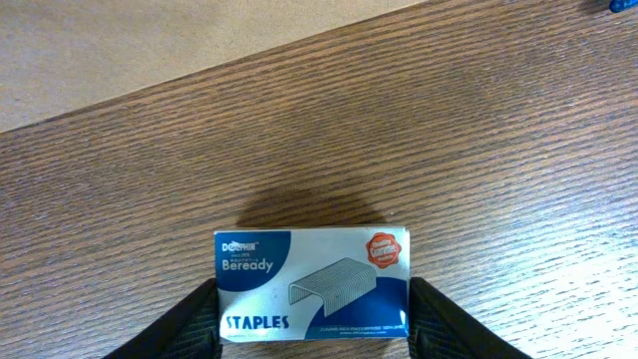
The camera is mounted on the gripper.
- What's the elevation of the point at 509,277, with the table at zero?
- About 0.0 cm.
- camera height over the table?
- About 10.4 cm.
